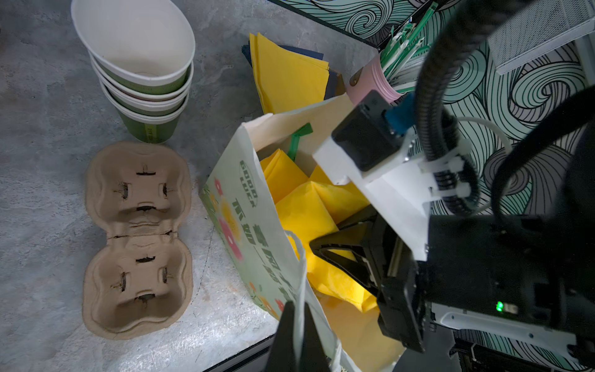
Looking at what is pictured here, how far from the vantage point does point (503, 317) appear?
11.3 cm

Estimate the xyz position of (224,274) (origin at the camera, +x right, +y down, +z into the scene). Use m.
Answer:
(-0.118, 0.134, 0.359)

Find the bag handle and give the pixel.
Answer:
(301, 258)

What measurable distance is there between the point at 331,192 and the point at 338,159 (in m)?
0.070

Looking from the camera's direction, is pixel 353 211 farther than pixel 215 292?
No

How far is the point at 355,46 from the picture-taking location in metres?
0.702

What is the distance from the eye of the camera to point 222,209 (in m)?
0.266

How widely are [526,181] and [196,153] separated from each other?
0.810 metres

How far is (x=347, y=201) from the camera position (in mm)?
195

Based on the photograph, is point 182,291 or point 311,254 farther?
point 182,291

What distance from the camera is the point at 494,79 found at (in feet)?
1.907

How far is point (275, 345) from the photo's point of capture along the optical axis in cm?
6.7

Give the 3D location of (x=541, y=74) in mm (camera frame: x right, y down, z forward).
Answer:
(611, -269, 513)

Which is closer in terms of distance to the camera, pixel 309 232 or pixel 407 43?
pixel 309 232

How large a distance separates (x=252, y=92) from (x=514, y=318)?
1.579 ft

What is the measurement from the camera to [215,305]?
34.3cm

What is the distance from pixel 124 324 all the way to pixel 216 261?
13.6cm

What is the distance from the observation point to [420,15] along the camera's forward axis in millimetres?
696
